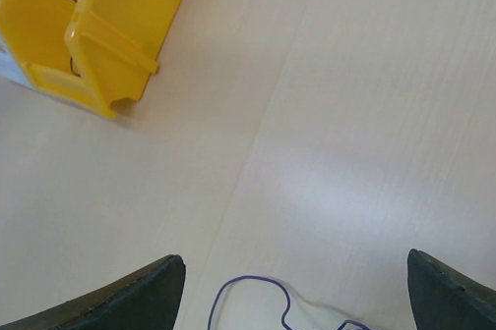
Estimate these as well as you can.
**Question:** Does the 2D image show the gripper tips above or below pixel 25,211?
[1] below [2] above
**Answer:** [1]

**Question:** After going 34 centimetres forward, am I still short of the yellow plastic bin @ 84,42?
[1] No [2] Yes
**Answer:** [1]

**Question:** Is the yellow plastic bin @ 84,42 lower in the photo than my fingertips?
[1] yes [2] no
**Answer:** [2]

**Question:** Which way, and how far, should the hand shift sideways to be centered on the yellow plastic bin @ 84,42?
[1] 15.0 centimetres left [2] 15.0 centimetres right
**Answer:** [1]

